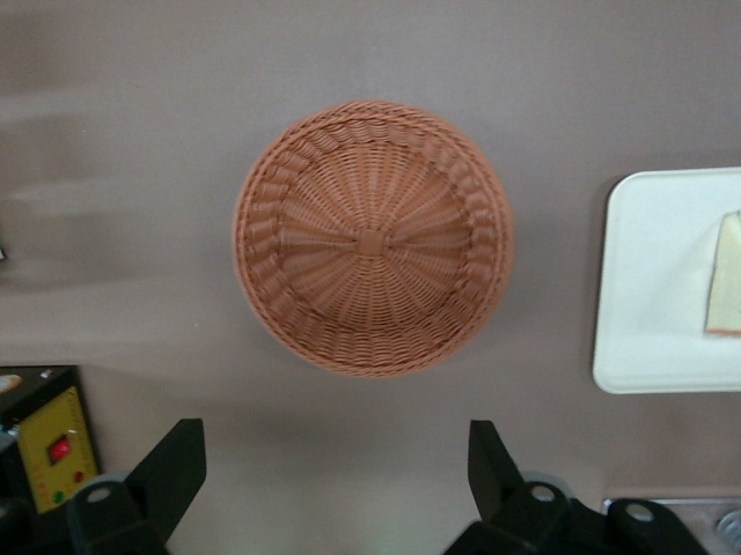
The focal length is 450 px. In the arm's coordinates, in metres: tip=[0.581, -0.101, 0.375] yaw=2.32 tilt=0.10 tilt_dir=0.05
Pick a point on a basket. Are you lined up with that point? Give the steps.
Basket: pixel (374, 236)
Going straight down, the gripper lands at: (380, 254)
Error right in the picture ≈ -0.008 m
Error up in the picture ≈ 0.021 m
Picture right, in the arm's axes = (cos(yaw), sin(yaw)) = (cos(2.32), sin(2.32)) = (-0.681, 0.732)
Picture up, in the arm's axes = (-sin(yaw), cos(yaw)) = (-0.732, -0.681)
Move = error right * picture right + error up * picture up = -0.008 * (-0.681, 0.732) + 0.021 * (-0.732, -0.681) = (-0.010, -0.020) m
Target = tip + move = (0.581, -0.101) + (-0.010, -0.020) = (0.571, -0.121) m
Distance to move = sqrt((-0.010)^2 + (-0.020)^2) = 0.022 m
Lined up (within 0.02 m)? 0.022 >= 0.02, so no
